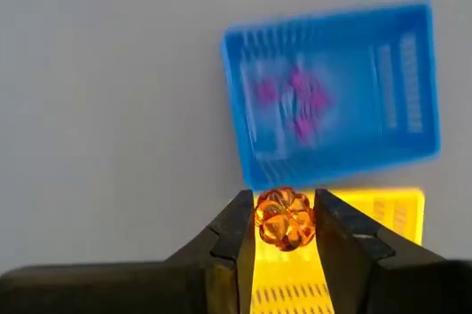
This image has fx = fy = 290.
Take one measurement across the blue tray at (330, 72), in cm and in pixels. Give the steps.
Actual size: about 15.1 cm
Edge pixels: (232, 112), (435, 81)
Apparent size = sqrt((435 - 232)^2 + (112 - 81)^2) = 205 px
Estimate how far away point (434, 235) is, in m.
0.29
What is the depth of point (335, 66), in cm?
25.2
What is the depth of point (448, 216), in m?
0.29
